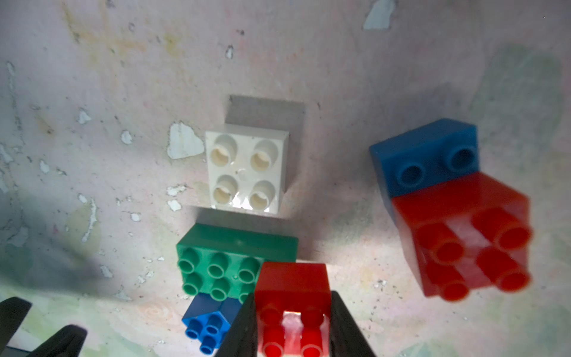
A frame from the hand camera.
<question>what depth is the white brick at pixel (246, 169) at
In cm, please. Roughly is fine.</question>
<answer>Approximately 8 cm</answer>
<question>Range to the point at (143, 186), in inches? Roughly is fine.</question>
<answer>Approximately 5 in</answer>
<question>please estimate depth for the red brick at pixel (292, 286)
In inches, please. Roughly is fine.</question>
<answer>Approximately 3 in</answer>
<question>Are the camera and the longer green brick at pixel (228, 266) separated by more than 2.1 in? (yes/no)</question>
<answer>Yes</answer>
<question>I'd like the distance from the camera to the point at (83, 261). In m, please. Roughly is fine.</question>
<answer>Approximately 0.15 m</answer>
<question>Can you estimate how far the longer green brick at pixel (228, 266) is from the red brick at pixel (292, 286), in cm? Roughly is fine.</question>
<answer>Approximately 4 cm</answer>
